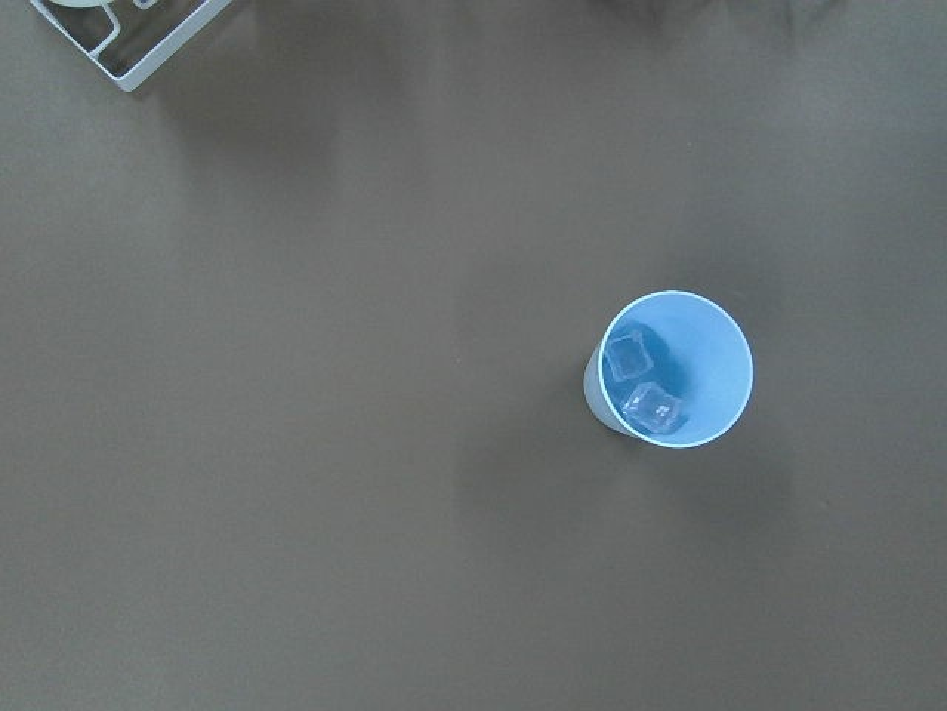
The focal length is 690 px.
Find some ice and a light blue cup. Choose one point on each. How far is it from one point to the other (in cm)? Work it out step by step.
Ice: at (629, 362), depth ≈ 38.5 cm
Light blue cup: at (708, 356), depth ≈ 36.8 cm
Offset in the image plane ≈ 3.8 cm
Depth offset = 38.5 − 36.8 = 1.7 cm
Total distance = √(offset in the image plane² + depth offset²) = √(3.8² + 1.7²) = 4.2 cm
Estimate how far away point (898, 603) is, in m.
0.407
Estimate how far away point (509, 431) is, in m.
0.408
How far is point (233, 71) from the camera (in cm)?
42.8
